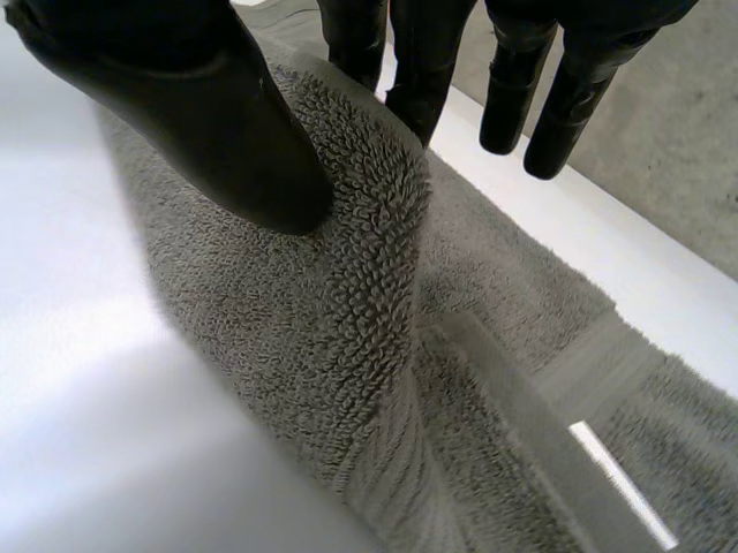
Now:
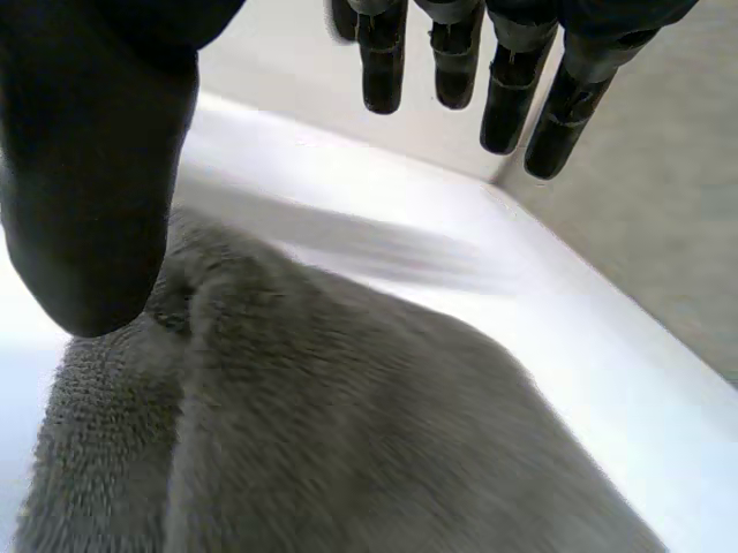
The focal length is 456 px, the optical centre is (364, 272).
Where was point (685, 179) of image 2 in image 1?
out of view
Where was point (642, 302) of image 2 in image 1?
[471, 92]
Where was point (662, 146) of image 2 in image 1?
out of view
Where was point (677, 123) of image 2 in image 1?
out of view
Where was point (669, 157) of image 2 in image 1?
out of view
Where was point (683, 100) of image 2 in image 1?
out of view
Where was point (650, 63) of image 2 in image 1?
out of view
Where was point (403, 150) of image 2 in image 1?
out of view
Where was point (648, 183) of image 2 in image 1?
out of view
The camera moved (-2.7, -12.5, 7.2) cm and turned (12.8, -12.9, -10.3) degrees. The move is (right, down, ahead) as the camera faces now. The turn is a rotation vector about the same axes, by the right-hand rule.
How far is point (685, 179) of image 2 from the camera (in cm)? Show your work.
In image 1: out of view, so can't triangulate
Estimated depth: about 63.9 cm
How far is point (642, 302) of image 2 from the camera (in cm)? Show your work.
In image 1: (471, 92)
Lens distortion: small
Without the rotation = (471, 92) rotated by (-12.8, 12.9, 10.3) degrees = (601, 223)
Shift in y = 223 - 302 = -79 px
Pixels from centre = 223 - 272 = -49 px
Depth = (focal length * move down - pixels from centre * move ahead) / shift = (456 * (-12.5) - (-49) * 7.2) / (-79) = (-5700 - (-352.8)) / (-79) = -5347.2 / (-79) = 67.7 cm
